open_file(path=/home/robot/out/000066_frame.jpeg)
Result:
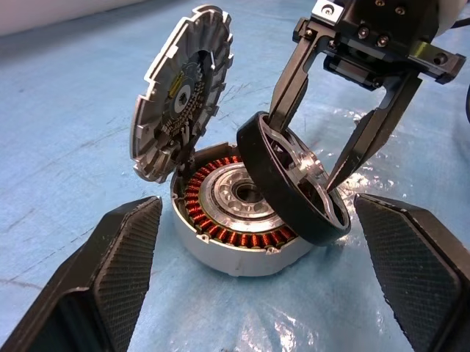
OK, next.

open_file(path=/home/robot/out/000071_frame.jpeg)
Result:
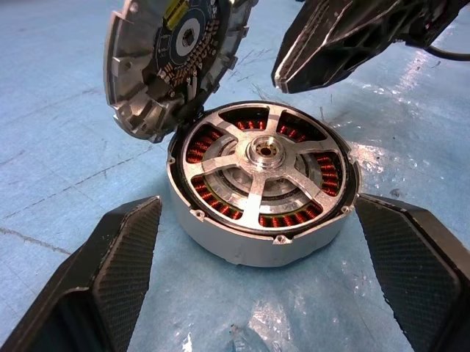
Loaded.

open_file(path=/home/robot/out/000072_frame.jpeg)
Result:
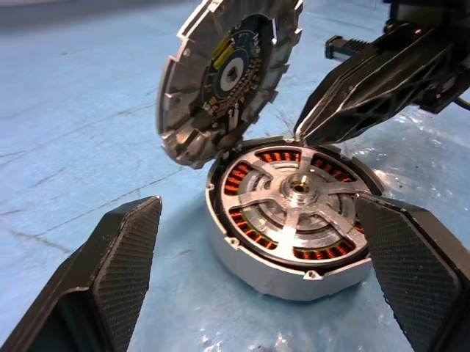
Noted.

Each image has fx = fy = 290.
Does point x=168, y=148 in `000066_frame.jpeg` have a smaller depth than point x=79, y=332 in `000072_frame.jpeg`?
No

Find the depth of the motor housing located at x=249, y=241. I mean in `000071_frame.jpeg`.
4.4 in

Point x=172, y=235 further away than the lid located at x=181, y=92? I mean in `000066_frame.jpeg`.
Yes

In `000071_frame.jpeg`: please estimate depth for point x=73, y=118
7.5 in

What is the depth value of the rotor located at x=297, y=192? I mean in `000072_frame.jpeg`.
5.7 in

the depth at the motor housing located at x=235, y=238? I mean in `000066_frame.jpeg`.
5.8 in

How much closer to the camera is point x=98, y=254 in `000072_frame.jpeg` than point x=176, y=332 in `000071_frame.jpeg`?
1.8 in

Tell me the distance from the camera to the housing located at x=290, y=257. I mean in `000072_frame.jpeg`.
4.7 in

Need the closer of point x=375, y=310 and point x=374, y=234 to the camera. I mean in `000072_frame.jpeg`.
Point x=374, y=234

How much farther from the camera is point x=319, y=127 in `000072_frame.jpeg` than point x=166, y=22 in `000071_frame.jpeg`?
0.9 in

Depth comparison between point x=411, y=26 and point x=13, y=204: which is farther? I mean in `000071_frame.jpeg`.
Point x=13, y=204

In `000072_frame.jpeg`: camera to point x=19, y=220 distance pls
6.0 in

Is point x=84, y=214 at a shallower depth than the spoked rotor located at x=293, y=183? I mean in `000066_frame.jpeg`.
No

